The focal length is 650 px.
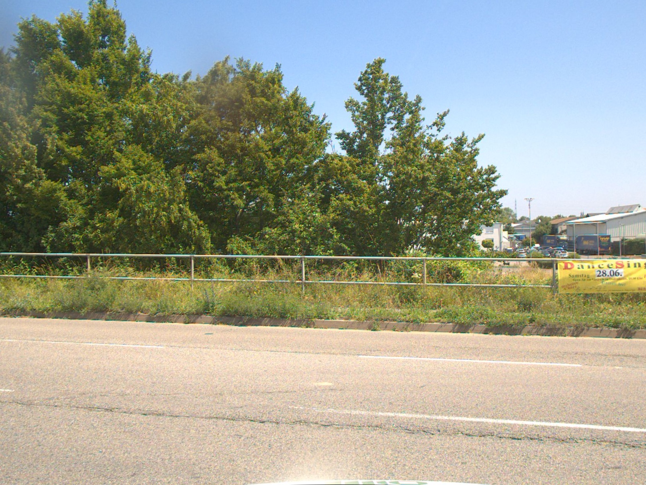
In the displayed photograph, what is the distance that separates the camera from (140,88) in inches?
985

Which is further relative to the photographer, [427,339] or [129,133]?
[129,133]

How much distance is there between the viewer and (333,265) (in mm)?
17683

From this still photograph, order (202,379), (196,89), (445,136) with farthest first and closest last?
(196,89), (445,136), (202,379)

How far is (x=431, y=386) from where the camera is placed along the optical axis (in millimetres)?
7131

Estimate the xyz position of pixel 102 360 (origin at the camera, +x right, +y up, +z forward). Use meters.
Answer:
(-2.91, -1.49, 8.70)

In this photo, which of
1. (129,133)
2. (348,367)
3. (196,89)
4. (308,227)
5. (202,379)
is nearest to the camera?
(202,379)

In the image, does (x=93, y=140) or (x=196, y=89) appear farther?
(x=196, y=89)

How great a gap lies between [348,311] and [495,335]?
295cm

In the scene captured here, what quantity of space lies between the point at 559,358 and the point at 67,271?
15.3 m

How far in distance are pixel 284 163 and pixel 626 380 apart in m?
13.7

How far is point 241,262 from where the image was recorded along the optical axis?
62.1 feet

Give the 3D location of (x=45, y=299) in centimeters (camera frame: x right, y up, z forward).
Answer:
(-631, -122, 1500)

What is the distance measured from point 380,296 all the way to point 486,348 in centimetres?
597

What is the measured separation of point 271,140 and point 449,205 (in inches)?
229

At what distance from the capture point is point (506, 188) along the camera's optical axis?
19247 mm

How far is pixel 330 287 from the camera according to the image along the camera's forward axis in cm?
1611

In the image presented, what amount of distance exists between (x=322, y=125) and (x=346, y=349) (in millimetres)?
12516

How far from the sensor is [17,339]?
10.7 metres

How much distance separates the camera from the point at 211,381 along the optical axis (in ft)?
24.3

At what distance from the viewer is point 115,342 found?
10.3 metres

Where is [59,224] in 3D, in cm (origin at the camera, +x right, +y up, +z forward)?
(-830, 54, 2076)

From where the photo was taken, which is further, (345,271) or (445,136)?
(445,136)
